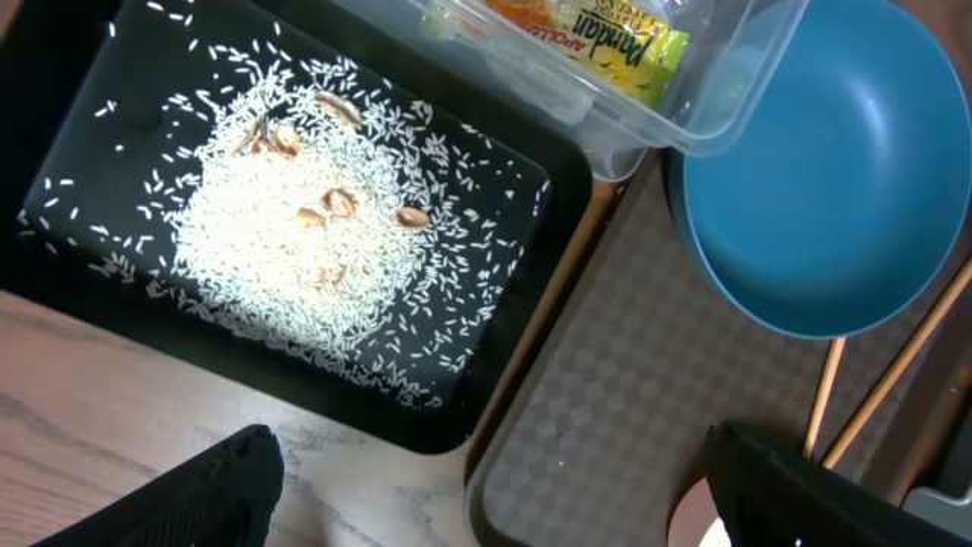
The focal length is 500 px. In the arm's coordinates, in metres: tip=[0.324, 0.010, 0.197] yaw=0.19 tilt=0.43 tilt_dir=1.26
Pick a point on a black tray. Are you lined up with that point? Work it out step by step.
Black tray: pixel (474, 376)
Where the gripper would land: (412, 304)
Gap right in the picture ≈ 0.036 m
Gap up in the picture ≈ -0.044 m
Picture right, in the arm's axes = (cos(yaw), sin(yaw)) = (cos(0.19), sin(0.19)) = (0.982, 0.189)
Picture up, in the arm's axes = (-sin(yaw), cos(yaw)) = (-0.189, 0.982)
Move = gap right × picture right + gap up × picture up = 0.036 × (0.982, 0.189) + (-0.044) × (-0.189, 0.982) = (0.044, -0.036) m
Target = tip + move = (0.324, 0.010) + (0.044, -0.036) = (0.368, -0.026) m
Length of the move = √(0.044² + (-0.036)²) = 0.057 m
Lined up (within 0.02 m)? 0.057 ≥ 0.02, so no
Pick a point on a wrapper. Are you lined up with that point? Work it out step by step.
Wrapper: pixel (591, 23)
Where the gripper would land: (412, 304)
Gap right in the picture ≈ 0.091 m
Gap up in the picture ≈ 0.156 m
Picture right, in the arm's axes = (cos(yaw), sin(yaw)) = (cos(0.19), sin(0.19)) = (0.982, 0.189)
Picture up, in the arm's axes = (-sin(yaw), cos(yaw)) = (-0.189, 0.982)
Move = gap right × picture right + gap up × picture up = 0.091 × (0.982, 0.189) + 0.156 × (-0.189, 0.982) = (0.060, 0.170) m
Target = tip + move = (0.324, 0.010) + (0.060, 0.170) = (0.384, 0.180) m
Length of the move = √(0.060² + 0.170²) = 0.180 m
Lined up (within 0.02 m)? 0.180 ≥ 0.02, so no
